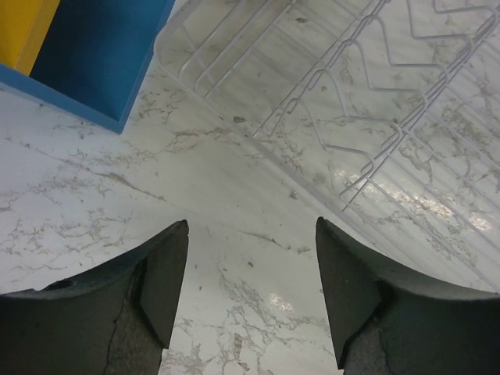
How much approach distance remains between the fingertips and the dish rack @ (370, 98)?
a) 27.8 centimeters
b) 19.6 centimeters
Answer: b) 19.6 centimeters
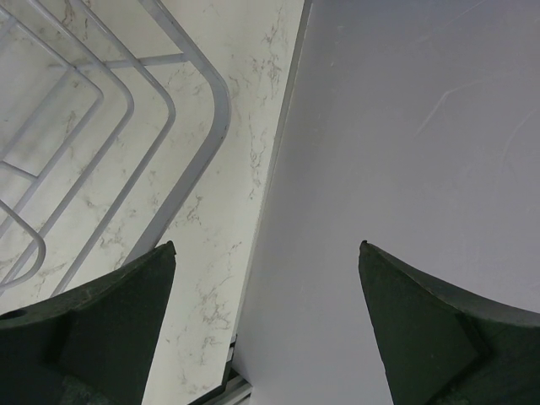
How much approach distance remains between the fingertips and the dish rack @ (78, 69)?
a) 22.7 centimeters
b) 11.1 centimeters
c) 46.6 centimeters
Answer: b) 11.1 centimeters
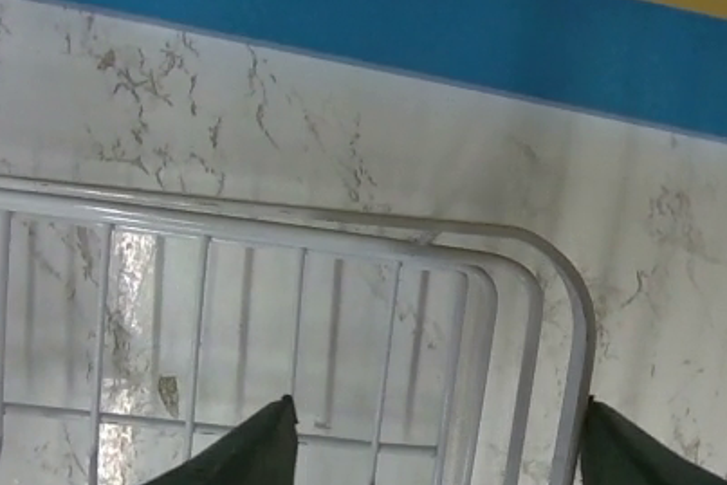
How much approach distance remains between the fingertips and the dish rack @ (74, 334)?
a) 30.3 centimeters
b) 7.4 centimeters
c) 15.0 centimeters
Answer: b) 7.4 centimeters
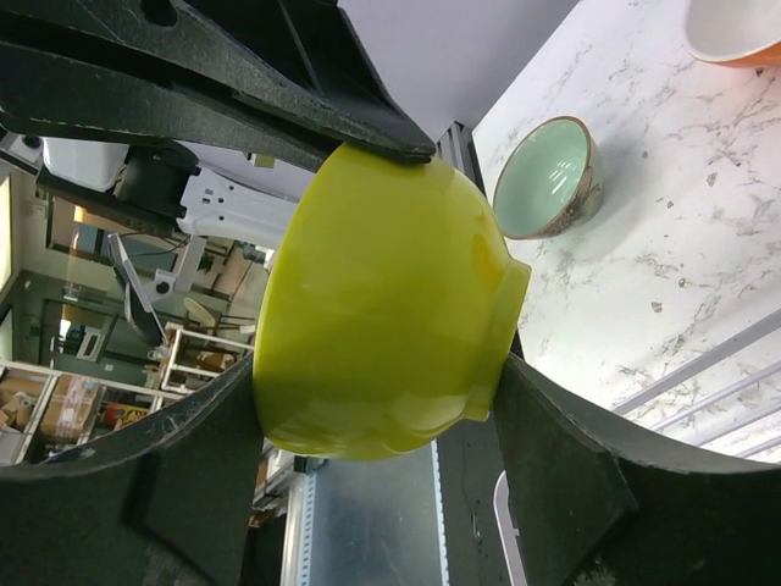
How much approach distance remains between the fingertips and the orange bowl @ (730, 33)?
a) 29.5 centimeters
b) 50.0 centimeters
c) 17.4 centimeters
d) 10.2 centimeters
Answer: a) 29.5 centimeters
